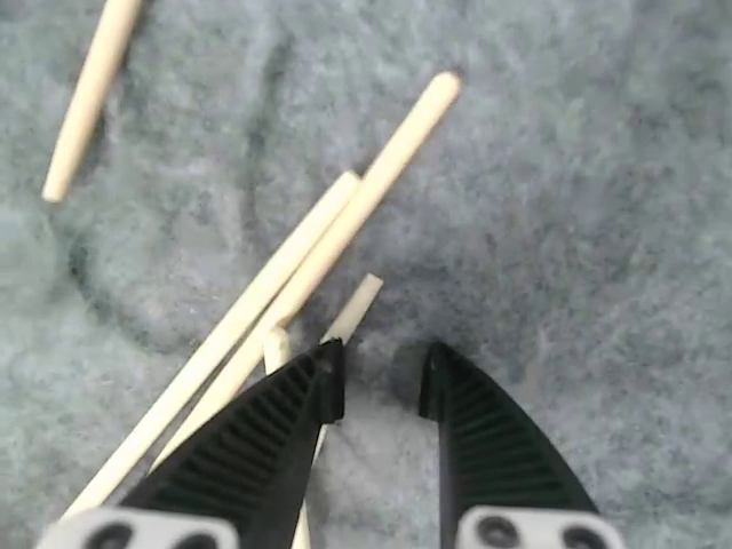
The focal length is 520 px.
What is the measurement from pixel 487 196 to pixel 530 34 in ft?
0.107

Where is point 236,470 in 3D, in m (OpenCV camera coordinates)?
(-0.021, 0.034, 0.087)

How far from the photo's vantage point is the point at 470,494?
0.268 ft

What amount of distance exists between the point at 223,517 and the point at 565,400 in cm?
8.3

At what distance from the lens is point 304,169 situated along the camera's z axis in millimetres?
114

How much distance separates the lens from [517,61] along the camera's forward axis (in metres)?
0.105

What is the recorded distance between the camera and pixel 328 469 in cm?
13.3

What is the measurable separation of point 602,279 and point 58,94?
0.129 m

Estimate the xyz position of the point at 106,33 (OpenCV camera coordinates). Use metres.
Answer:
(-0.055, -0.051, 0.113)

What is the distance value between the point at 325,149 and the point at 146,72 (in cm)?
4.3

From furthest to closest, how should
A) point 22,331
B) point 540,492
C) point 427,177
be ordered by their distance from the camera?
point 22,331 > point 427,177 > point 540,492

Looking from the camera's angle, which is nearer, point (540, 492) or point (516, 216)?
point (540, 492)

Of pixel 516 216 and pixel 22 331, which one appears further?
pixel 22 331

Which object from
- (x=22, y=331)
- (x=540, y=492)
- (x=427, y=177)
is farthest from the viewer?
(x=22, y=331)

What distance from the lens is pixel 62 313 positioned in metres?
0.131

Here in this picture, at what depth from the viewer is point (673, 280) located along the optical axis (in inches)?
4.50

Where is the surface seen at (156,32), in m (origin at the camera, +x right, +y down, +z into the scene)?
(-0.044, -0.051, 0.112)

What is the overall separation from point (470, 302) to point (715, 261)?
0.053 m

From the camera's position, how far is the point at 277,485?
8.7cm

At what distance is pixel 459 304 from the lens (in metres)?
0.119

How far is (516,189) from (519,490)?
0.060 metres

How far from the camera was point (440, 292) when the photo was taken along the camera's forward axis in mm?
119
